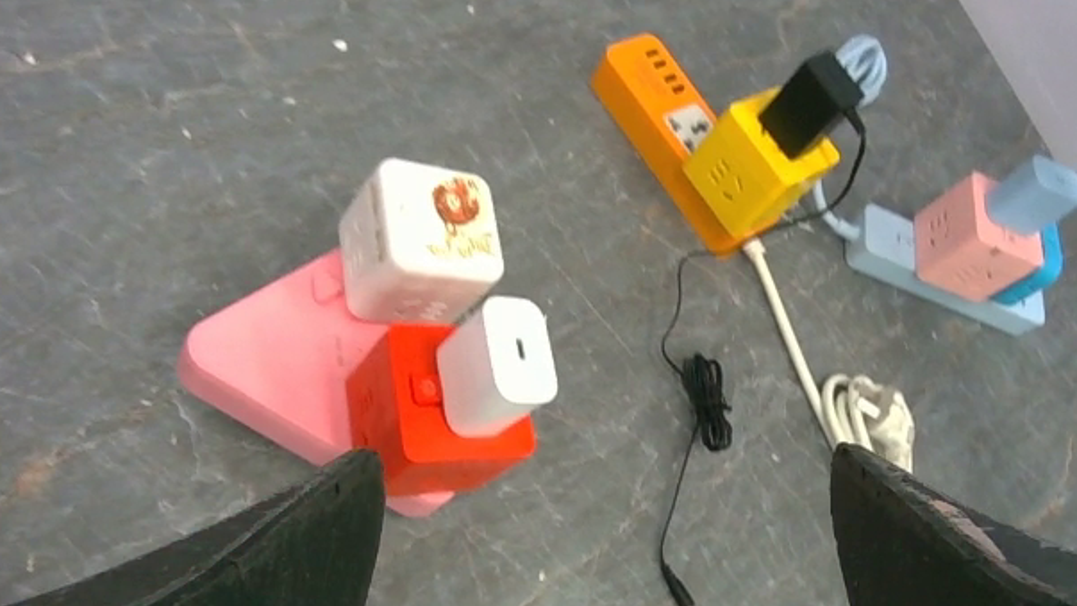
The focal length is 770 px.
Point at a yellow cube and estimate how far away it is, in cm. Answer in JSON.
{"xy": [745, 177], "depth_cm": 46.0}
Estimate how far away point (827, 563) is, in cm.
46.7
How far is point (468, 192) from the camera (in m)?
0.360
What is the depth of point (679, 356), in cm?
48.1
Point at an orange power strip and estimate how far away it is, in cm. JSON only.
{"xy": [651, 99], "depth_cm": 51.1}
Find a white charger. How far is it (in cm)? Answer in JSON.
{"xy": [499, 383], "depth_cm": 28.0}
